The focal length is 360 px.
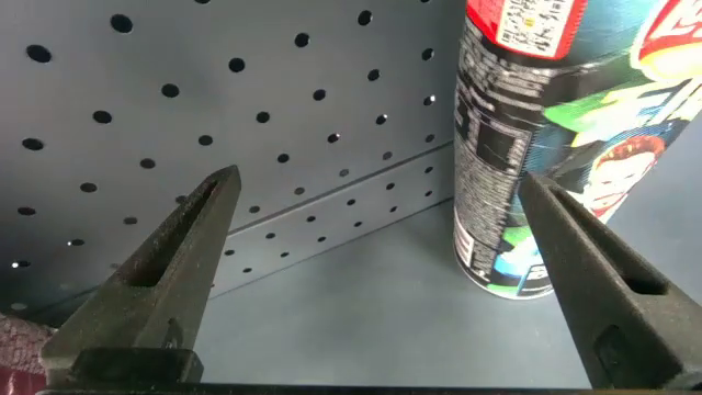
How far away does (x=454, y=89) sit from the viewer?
0.171 metres

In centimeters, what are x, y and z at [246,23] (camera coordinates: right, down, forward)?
(-3.5, -5.9, 11.9)

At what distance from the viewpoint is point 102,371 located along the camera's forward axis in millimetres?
61

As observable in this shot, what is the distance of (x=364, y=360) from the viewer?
0.638 feet

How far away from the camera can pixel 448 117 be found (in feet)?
0.603

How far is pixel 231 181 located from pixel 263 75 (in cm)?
4.4

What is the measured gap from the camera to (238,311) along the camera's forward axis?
0.221 metres

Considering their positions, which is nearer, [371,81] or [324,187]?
[371,81]

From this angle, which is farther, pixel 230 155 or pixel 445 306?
pixel 445 306

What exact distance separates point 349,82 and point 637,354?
0.126 m

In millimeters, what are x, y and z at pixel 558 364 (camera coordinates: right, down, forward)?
(107, 84, 183)

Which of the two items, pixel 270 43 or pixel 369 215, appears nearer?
pixel 270 43

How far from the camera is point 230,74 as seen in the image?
0.426ft

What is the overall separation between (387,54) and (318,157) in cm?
5.7

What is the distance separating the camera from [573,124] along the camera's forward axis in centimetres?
11.6

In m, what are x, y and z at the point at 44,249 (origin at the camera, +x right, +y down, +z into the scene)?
(-0.138, 0.022, 0.160)

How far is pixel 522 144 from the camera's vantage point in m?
0.127

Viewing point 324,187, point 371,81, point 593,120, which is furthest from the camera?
point 324,187

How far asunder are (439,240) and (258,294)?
0.120m

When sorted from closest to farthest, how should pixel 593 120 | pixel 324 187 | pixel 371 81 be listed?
pixel 593 120 < pixel 371 81 < pixel 324 187

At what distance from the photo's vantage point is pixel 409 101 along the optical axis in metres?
0.167

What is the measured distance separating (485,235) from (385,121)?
0.239 feet
